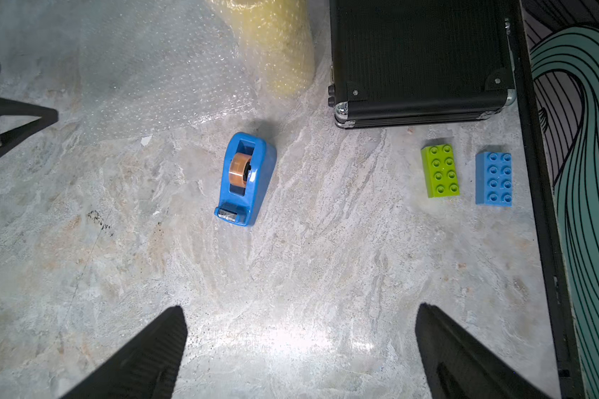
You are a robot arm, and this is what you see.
the blue brick at pixel [493, 178] to the blue tape dispenser at pixel [245, 178] dist: 32.0 centimeters.
the green brick at pixel [439, 170] distance to camera: 31.8 centimeters.
the blue brick at pixel [493, 178] depth estimate: 30.7 centimeters.
the blue brick at pixel [493, 178] end-to-end length: 6.5 centimeters.
the blue tape dispenser at pixel [245, 178] camera depth: 32.0 centimeters.
